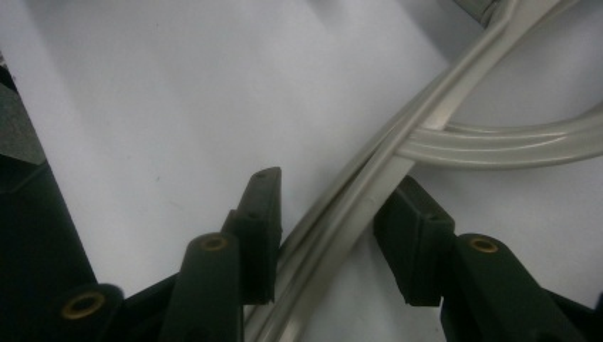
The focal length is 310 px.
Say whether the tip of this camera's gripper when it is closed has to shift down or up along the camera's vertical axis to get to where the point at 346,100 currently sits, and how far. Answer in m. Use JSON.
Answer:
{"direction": "up", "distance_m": 0.035}

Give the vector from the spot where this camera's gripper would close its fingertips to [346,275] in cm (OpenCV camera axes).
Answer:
(0.9, 3.4, 0.7)

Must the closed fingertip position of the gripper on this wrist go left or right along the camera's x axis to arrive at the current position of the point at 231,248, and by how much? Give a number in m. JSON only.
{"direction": "left", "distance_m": 0.023}

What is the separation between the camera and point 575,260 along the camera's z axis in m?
0.10

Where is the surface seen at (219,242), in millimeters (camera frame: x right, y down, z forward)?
(-17, 15, 66)

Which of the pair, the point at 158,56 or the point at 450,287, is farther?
the point at 158,56

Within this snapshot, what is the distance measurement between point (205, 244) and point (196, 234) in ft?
0.24

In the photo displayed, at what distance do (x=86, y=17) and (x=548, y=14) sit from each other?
198 mm

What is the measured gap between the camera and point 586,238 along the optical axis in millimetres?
105

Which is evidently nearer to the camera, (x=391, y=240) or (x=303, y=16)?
(x=391, y=240)

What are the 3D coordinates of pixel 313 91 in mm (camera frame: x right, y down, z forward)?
(5, -33, 130)

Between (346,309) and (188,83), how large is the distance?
119 millimetres

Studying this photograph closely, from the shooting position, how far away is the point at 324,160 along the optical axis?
0.13m

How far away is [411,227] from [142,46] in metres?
0.15

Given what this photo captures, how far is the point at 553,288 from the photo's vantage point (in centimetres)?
10.5

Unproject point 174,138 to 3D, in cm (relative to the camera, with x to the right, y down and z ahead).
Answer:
(-5.8, -1.4, 14.0)

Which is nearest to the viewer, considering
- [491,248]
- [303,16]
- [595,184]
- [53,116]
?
[491,248]

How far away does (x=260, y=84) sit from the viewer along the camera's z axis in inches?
5.32

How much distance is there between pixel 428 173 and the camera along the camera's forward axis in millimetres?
112

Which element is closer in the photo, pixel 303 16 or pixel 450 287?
pixel 450 287

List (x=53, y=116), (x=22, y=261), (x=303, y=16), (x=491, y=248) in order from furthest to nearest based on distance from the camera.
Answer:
(x=22, y=261), (x=53, y=116), (x=303, y=16), (x=491, y=248)

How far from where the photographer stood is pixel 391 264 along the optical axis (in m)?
0.08

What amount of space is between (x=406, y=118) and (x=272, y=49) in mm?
76

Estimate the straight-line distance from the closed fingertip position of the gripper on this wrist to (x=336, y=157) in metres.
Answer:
0.02

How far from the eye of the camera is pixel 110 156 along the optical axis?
0.479ft

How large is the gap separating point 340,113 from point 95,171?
0.12 m

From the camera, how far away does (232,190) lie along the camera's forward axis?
13.2 centimetres
